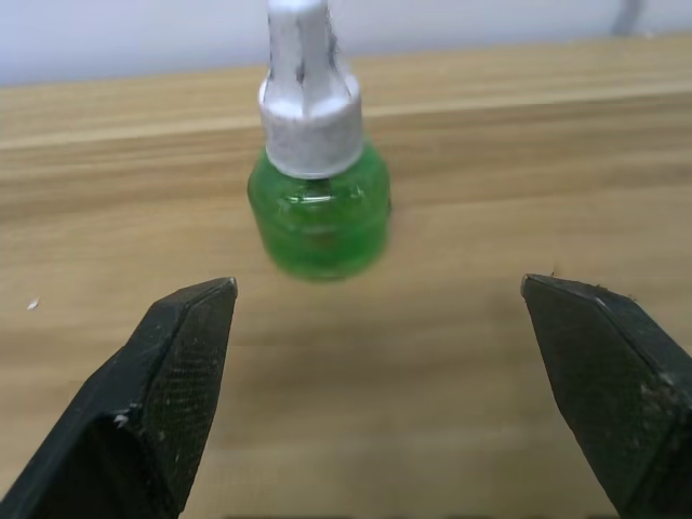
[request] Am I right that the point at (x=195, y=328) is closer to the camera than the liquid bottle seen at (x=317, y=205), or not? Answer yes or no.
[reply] Yes.
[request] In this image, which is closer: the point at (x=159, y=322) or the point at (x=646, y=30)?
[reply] The point at (x=159, y=322).
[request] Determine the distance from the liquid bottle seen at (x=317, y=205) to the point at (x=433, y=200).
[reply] 2.2 inches.
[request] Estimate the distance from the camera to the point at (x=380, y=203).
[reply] 4.9 inches.
